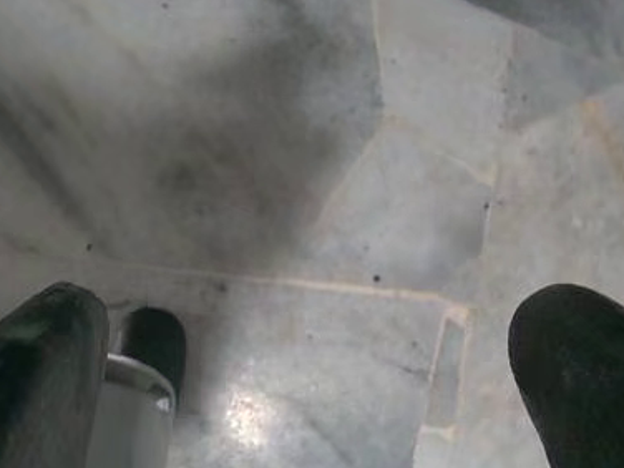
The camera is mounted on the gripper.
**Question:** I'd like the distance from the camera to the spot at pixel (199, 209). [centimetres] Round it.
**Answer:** Approximately 63 centimetres.

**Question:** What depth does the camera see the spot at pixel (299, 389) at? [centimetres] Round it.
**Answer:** It's about 63 centimetres away.

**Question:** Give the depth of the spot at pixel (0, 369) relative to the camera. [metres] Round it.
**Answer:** Maybe 0.07 metres.

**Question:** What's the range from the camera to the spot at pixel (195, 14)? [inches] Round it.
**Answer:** Its depth is about 25 inches.

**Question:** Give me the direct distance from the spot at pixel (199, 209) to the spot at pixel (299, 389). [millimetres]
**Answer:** They're about 191 millimetres apart.

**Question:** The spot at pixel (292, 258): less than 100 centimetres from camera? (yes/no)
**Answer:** Yes.

